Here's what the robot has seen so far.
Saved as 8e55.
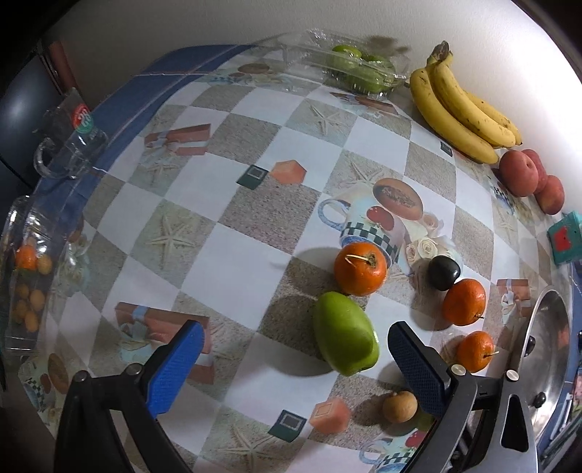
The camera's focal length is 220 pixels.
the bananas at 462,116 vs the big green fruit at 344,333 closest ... the big green fruit
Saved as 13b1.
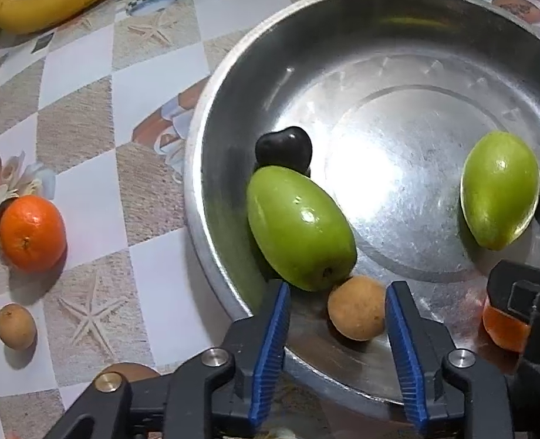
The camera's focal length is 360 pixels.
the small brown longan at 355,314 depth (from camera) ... 132 millimetres
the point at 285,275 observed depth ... 140 millimetres
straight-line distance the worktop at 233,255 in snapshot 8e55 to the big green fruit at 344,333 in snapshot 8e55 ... 98 millimetres
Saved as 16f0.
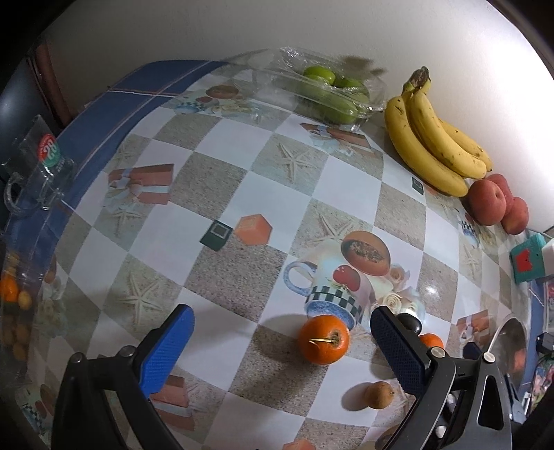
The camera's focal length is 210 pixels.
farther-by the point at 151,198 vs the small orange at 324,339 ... 56 millimetres
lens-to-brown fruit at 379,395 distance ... 122 millimetres
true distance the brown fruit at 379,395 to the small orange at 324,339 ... 77 millimetres
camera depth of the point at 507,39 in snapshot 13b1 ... 167 millimetres
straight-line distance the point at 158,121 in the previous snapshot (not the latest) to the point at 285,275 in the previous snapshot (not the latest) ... 121 millimetres
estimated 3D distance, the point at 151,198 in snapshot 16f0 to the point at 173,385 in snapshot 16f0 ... 170 millimetres
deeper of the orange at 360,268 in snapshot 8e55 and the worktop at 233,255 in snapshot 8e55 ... the worktop
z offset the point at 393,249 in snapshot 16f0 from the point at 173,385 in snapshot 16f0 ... 63 millimetres
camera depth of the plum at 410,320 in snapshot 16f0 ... 147 millimetres
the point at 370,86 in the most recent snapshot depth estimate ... 246 millimetres
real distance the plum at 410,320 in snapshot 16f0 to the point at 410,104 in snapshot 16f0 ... 259 millimetres
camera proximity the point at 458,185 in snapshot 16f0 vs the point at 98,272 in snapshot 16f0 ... the point at 98,272 in snapshot 16f0
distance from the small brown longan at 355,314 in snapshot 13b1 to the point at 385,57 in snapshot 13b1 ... 153 millimetres
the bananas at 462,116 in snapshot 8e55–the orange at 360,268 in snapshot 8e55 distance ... 266 millimetres
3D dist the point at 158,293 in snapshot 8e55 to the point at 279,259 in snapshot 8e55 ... 102 millimetres
